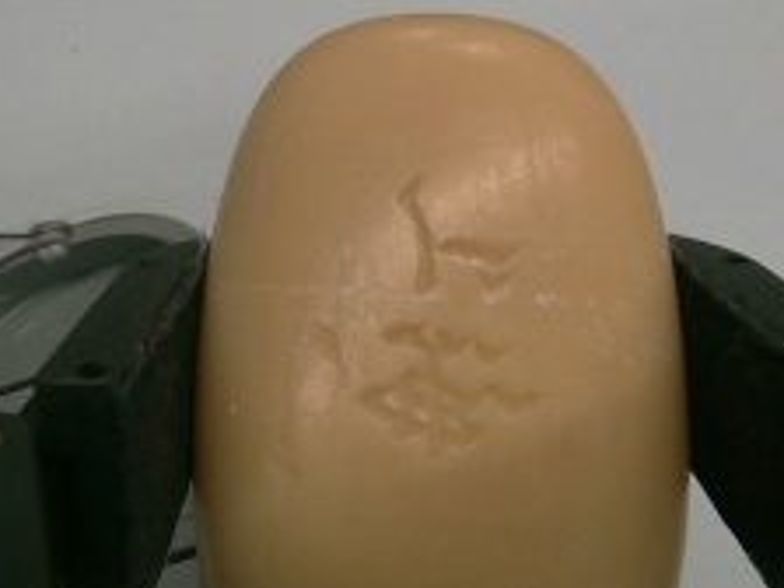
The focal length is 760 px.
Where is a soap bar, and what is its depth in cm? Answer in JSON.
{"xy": [439, 390], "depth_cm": 7.3}
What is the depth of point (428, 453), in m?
0.072
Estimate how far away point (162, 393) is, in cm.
7.5
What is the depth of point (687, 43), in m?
0.303
